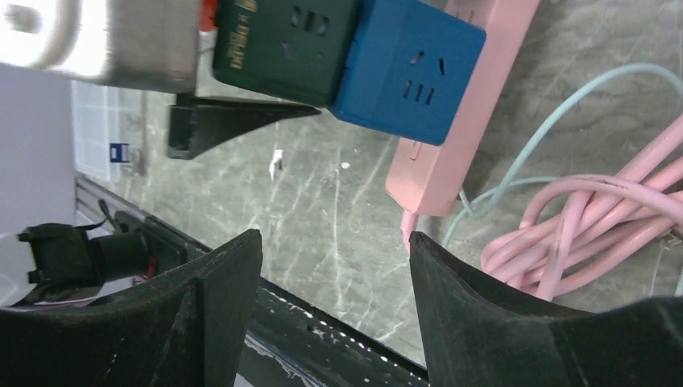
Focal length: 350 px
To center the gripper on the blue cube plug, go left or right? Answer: right
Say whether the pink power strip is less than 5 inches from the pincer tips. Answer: yes
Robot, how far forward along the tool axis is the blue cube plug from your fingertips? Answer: around 2.8 inches
